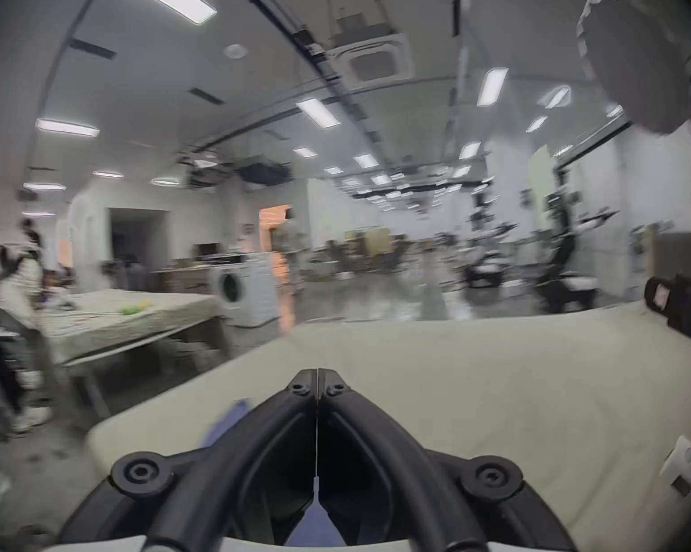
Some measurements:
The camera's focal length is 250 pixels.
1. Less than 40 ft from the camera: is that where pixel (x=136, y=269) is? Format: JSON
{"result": true}
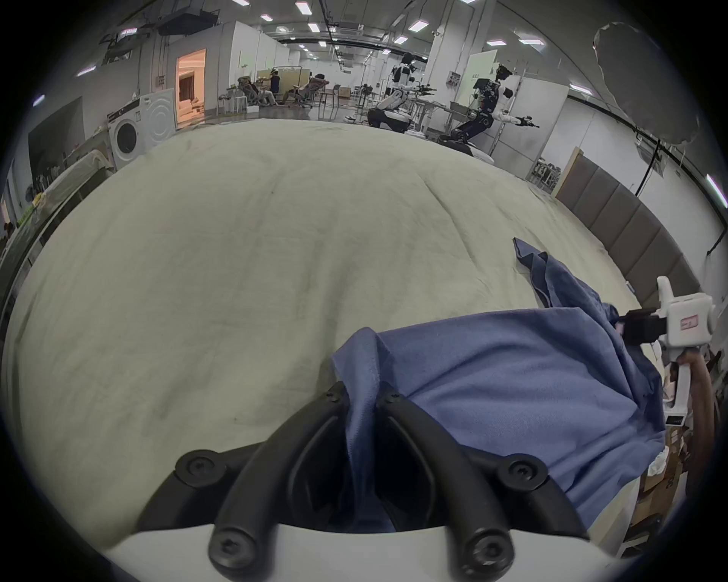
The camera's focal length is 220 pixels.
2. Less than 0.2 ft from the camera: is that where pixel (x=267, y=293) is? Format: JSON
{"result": false}
